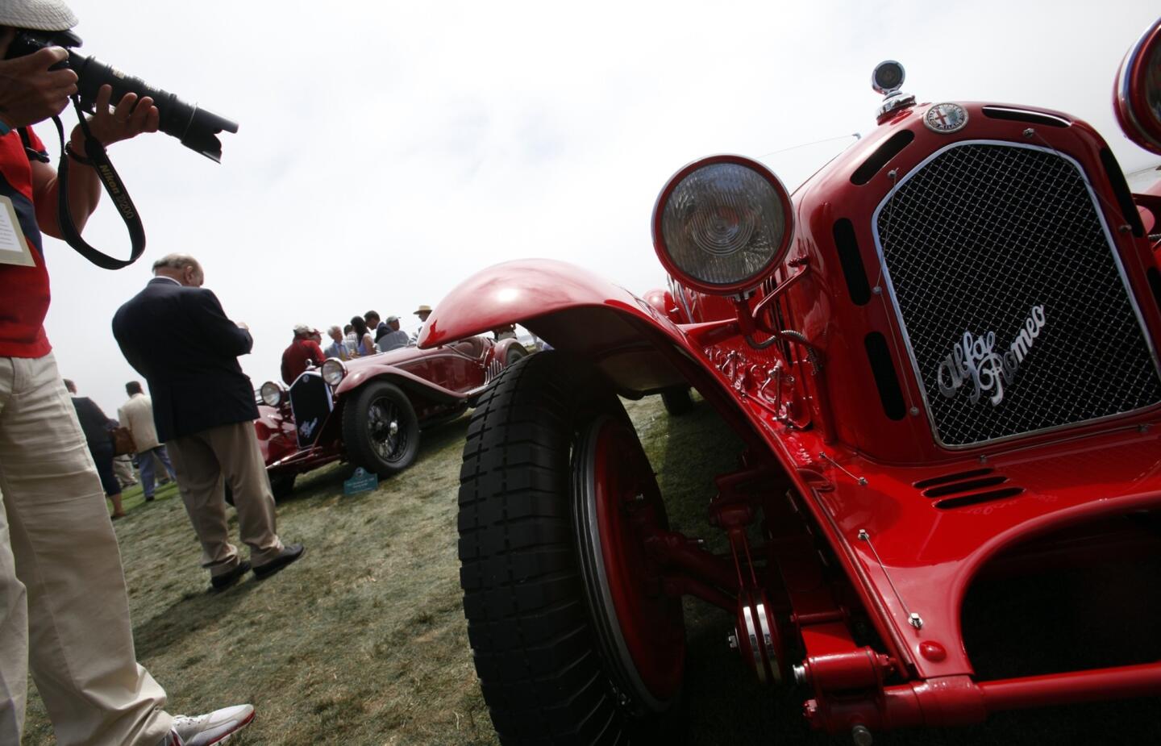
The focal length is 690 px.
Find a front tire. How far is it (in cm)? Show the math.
Location: (563, 560)
Edges: (535, 355), (588, 741)
Size in pixels = sqrt((588 - 535)**2 + (741 - 355)**2) = 390 px
Real size ~ 73.2 cm
Distance from the camera = focal length * real size / size in pixels = 690 * 73.2 / 390 = 129.5 cm
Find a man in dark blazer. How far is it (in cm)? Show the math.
Location: (203, 413)
Edges: (160, 260), (256, 575)
Size in pixels = sqrt((256 - 160)**2 + (575 - 260)**2) = 329 px
Real size ~ 153.1 cm
Distance from the camera = focal length * real size / size in pixels = 690 * 153.1 / 329 = 321.1 cm
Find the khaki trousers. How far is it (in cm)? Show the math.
Location: (209, 493)
Edges: (208, 430), (255, 564)
Size in pixels = sqrt((255 - 208)**2 + (564 - 430)**2) = 142 px
Real size ~ 67.0 cm
Distance from the camera = focal length * real size / size in pixels = 690 * 67.0 / 142 = 325.6 cm
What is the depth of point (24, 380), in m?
1.444
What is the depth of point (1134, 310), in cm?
146.6
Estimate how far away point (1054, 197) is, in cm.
149.6
